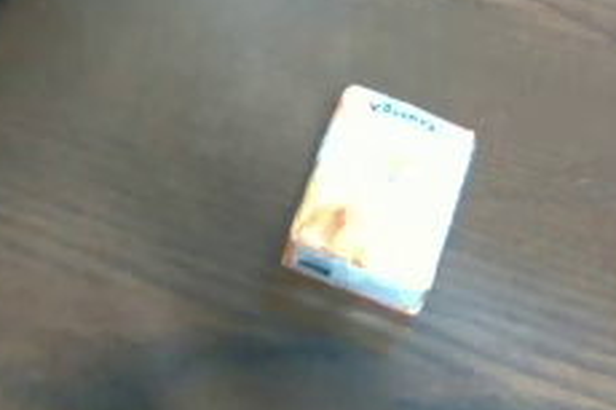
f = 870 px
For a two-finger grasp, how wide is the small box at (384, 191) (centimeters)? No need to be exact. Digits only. 5
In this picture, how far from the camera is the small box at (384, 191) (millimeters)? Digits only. 311
